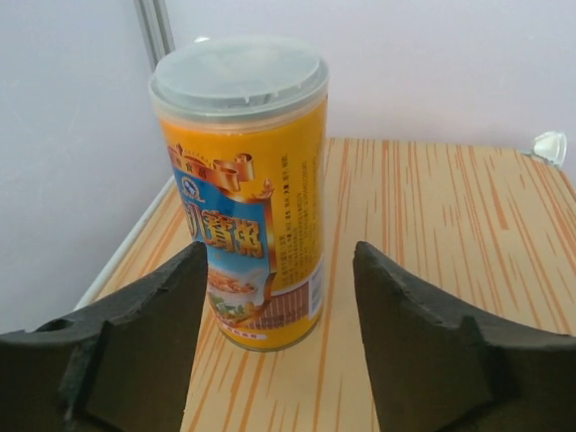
what depth is the spot at pixel (92, 62) at
Answer in millimeters.
=> approximately 529 millimeters
how far is the spot at pixel (92, 62) from the spot at pixel (195, 189) in real life
Answer in millimeters.
=> approximately 492 millimeters
Is the spot at pixel (216, 363) farther from the camera than the spot at pixel (331, 109)? Write 1 for yes and 0 for no.
=> 0
Compare the depth of the spot at pixel (504, 154) and the spot at pixel (44, 284); which is closer to the camera?
=> the spot at pixel (504, 154)
What depth would a depth sensor at the camera report for the spot at pixel (181, 110), in millimeters?
=> approximately 128 millimeters
